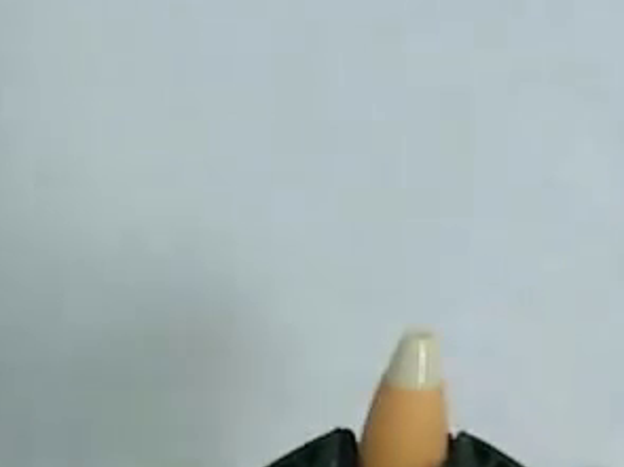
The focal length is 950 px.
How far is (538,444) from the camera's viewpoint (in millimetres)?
194

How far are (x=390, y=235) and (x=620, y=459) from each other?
2.67 inches

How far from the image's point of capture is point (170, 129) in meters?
0.199

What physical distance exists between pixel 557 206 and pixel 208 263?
72 mm

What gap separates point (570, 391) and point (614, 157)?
49mm

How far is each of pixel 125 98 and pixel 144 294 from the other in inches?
1.57

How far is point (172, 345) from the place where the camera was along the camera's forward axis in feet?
0.671

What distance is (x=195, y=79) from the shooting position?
0.647 ft

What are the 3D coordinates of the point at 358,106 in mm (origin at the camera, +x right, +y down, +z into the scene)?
(9, -25, 192)

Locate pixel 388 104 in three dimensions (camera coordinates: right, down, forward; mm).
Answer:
(15, -25, 191)

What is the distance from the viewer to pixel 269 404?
0.203m

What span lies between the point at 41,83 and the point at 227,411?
76mm

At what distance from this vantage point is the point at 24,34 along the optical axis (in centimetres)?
20.2

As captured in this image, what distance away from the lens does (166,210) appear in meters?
0.201

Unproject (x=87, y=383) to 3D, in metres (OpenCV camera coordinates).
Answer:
(-0.047, 0.032, 0.209)

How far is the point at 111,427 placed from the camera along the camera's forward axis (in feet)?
0.686

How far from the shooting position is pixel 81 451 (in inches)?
8.29
